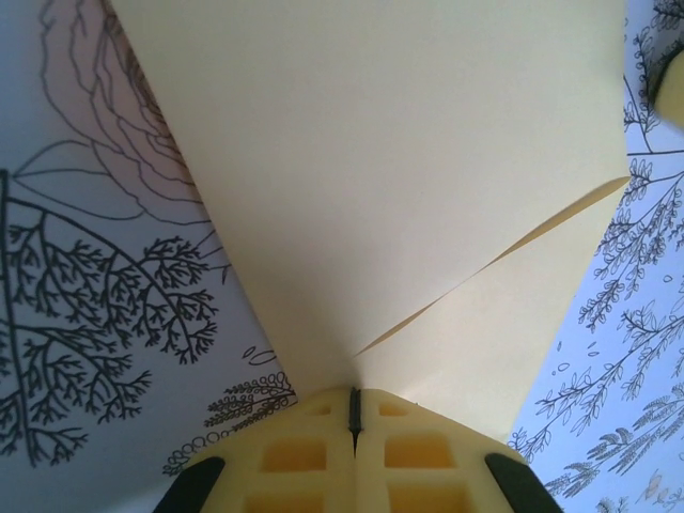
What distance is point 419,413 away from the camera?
77mm

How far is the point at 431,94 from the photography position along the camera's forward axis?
77 millimetres

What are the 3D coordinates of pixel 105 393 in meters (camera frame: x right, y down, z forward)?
(-0.040, 0.023, 0.069)

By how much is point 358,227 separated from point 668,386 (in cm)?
16.8

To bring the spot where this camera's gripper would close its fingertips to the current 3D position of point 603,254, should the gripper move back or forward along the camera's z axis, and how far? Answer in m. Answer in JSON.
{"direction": "forward", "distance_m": 0.025}

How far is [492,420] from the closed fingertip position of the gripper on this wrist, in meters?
0.051

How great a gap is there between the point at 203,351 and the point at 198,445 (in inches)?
0.82

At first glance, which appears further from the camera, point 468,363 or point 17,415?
point 468,363

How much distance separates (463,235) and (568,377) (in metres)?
0.074

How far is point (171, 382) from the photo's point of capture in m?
0.074

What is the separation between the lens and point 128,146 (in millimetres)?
59

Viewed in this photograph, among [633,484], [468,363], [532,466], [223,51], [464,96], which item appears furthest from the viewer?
[633,484]

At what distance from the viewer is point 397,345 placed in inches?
3.72

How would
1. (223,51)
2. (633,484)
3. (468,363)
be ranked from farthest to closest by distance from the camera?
(633,484), (468,363), (223,51)

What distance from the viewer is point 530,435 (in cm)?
13.4

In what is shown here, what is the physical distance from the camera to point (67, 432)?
69 millimetres

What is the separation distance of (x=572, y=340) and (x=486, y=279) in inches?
1.89

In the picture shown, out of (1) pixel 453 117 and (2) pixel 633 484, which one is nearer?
(1) pixel 453 117

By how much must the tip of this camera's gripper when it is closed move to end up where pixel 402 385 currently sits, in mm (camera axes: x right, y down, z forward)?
(12, -4, 6)

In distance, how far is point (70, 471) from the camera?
0.071 metres

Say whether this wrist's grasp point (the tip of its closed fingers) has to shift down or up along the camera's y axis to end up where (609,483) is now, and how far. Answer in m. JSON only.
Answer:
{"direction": "down", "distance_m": 0.062}

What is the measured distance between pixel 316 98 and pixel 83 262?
0.144 feet

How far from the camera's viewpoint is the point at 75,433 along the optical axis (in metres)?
0.069

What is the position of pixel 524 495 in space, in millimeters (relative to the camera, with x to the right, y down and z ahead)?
(23, 31, 53)

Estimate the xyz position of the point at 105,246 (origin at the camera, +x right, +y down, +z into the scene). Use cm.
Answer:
(-3.6, -0.2, 6.2)

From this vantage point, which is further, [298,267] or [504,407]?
[504,407]

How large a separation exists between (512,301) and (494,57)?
0.194 ft
